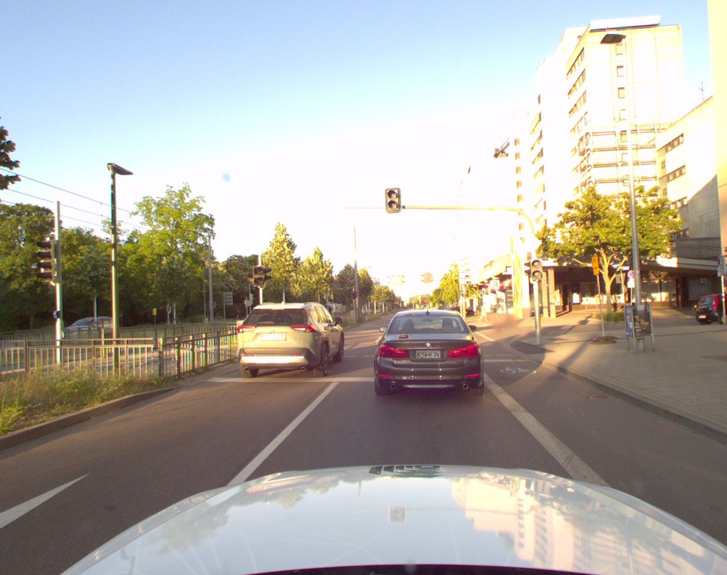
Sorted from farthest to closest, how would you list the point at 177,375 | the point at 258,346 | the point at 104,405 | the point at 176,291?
1. the point at 176,291
2. the point at 177,375
3. the point at 258,346
4. the point at 104,405

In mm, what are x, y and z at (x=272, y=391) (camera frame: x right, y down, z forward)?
(-1628, 1877, 8050)

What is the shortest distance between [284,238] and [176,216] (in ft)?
148

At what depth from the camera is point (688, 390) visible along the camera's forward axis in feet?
20.3

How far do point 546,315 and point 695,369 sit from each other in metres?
31.7

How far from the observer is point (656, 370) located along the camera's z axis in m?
7.83

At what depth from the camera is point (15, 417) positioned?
5912mm

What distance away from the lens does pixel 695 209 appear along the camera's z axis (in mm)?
44195

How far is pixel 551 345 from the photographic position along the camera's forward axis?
1433 centimetres

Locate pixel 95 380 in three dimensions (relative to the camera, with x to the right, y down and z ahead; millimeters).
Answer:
(-4545, 1581, 7802)

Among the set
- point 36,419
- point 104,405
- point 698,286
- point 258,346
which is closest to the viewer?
point 36,419

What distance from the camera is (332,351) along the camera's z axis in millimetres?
10970

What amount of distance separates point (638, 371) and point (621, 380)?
37.9 inches

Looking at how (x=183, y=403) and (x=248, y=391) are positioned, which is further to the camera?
(x=248, y=391)

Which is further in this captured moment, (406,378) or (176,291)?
(176,291)

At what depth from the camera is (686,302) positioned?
1580 inches

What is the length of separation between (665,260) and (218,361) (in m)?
36.5

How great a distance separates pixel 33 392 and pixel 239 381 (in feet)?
10.8

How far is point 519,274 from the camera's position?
40.8 m

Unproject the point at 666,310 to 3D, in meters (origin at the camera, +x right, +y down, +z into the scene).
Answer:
(25.96, 1.94, 35.05)

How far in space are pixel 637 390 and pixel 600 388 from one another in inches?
34.0

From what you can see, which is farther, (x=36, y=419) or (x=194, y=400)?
(x=194, y=400)

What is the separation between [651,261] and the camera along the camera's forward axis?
34.1m
